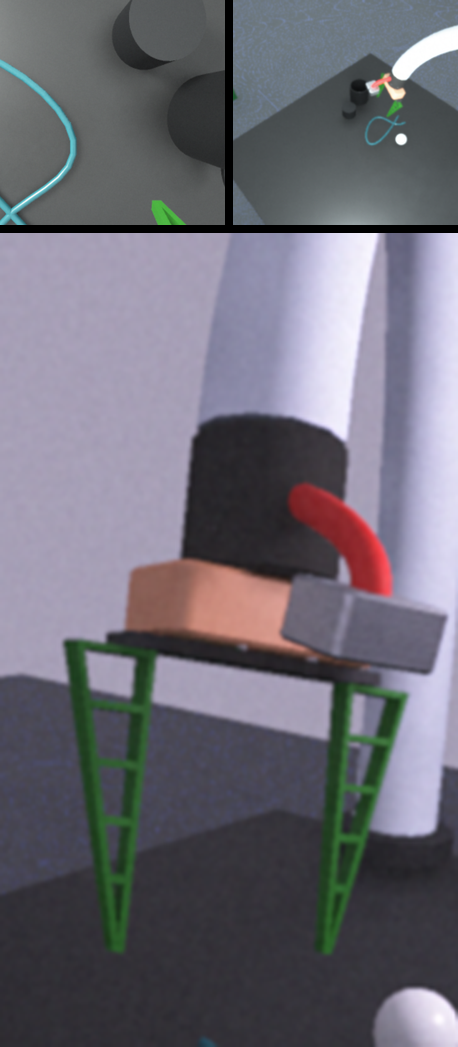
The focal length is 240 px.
Quick one: pixel [201, 103] or pixel [148, 202], which is farther out from the camera? Answer in JSON. -> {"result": "pixel [148, 202]"}
Pixel [171, 122] is how far from the camera in cm? Answer in JSON. -> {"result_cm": 22.4}
So how far away from us is pixel [20, 106] in this picture in cm? Answer in JSON. -> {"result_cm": 19.5}
From this vantage point, how far off is pixel [158, 213] in cm? Answer in JSON. -> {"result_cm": 11.5}
